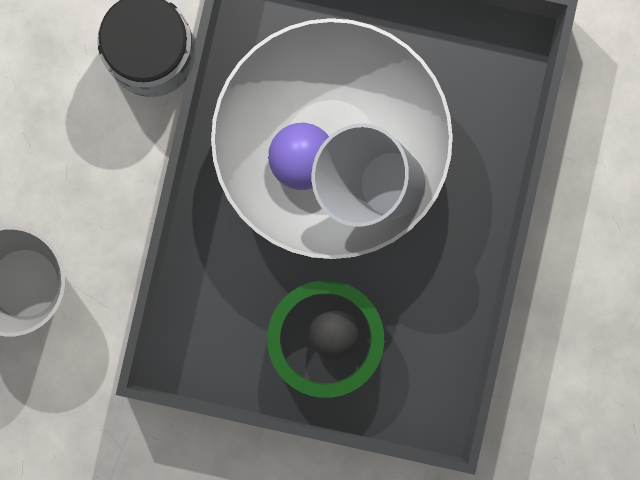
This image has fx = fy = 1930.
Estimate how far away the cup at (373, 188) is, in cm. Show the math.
True size ≈ 8.8 cm
Endpoints: (325, 140), (402, 216)
Apparent size = √((402 − 325)² + (216 − 140)²) = 108 px
Depth = focal length × true size ÷ apparent size = 1930 × 8.8 ÷ 108 = 157.3 cm
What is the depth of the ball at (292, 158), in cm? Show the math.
True size ≈ 5.4 cm
Endpoints: (285, 185), (304, 123)
Apparent size = √((304 − 285)² + (185 − 123)²) = 65 px
Depth = focal length × true size ÷ apparent size = 1930 × 5.4 ÷ 65 = 160.3 cm
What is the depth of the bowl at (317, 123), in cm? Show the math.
True size ≈ 19.7 cm
Endpoints: (247, 53), (416, 223)
Apparent size = √((416 − 247)² + (223 − 53)²) = 240 px
Depth = focal length × true size ÷ apparent size = 1930 × 19.7 ÷ 240 = 158.4 cm
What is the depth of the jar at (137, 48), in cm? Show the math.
True size ≈ 7.8 cm
Endpoints: (98, 48), (193, 48)
Apparent size = 193 − 98 = 95 px
Depth = focal length × true size ÷ apparent size = 1930 × 7.8 ÷ 95 = 158.5 cm
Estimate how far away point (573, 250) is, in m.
1.65
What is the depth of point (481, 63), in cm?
165.7
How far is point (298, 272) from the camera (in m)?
1.65
